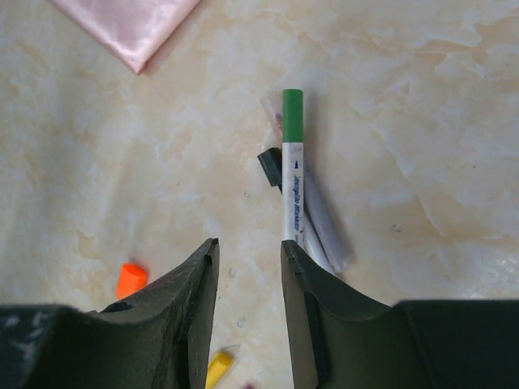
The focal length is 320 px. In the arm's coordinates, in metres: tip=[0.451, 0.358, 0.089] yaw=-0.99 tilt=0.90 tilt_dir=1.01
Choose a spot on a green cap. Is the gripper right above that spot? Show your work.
Green cap: at (293, 96)
Spot straight below the gripper: (289, 225)
Error right in the image ≈ 0.003 m
Error up in the image ≈ 0.075 m
Image right, in the arm's axes = (cos(yaw), sin(yaw)) = (cos(-0.99), sin(-0.99)) = (0.549, -0.836)
Image up, in the arm's axes = (-sin(yaw), cos(yaw)) = (0.836, 0.549)
Move = error right · image right + error up · image up = 0.003 · (0.549, -0.836) + 0.075 · (0.836, 0.549) = (0.064, 0.039) m
Goal = tip + move = (0.451, 0.358) + (0.064, 0.039) = (0.515, 0.397) m
Length of the move = √(0.064² + 0.039²) = 0.075 m
Lined up (within 0.02 m)? 0.075 ≥ 0.02, so no
